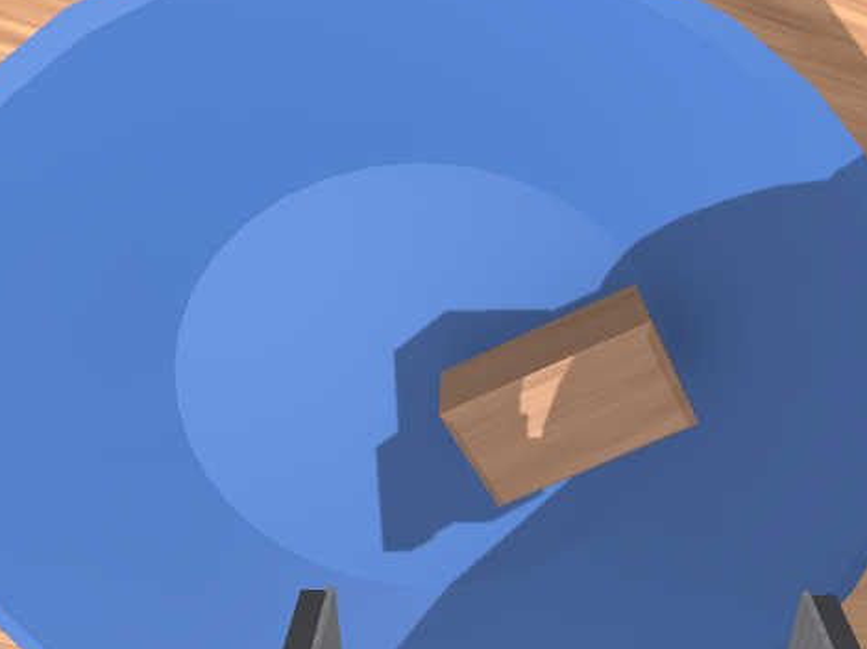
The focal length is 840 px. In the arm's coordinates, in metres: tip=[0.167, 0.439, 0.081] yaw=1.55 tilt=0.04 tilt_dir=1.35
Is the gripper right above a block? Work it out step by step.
Block: pixel (564, 398)
Where the gripper would land: (550, 521)
Gap right in the picture ≈ -0.001 m
Gap up in the picture ≈ 0.035 m
Picture right, in the arm's axes = (cos(yaw), sin(yaw)) = (cos(1.55), sin(1.55)) = (0.021, 1.000)
Picture up, in the arm's axes = (-sin(yaw), cos(yaw)) = (-1.000, 0.021)
Move = gap right * picture right + gap up * picture up = -0.001 * (0.021, 1.000) + 0.035 * (-1.000, 0.021) = (-0.035, 0.000) m
Target = tip + move = (0.167, 0.439) + (-0.035, 0.000) = (0.132, 0.439) m
Length of the move = sqrt((-0.035)^2 + 0.000^2) = 0.035 m
Lined up (within 0.02 m)? 0.035 >= 0.02, so no
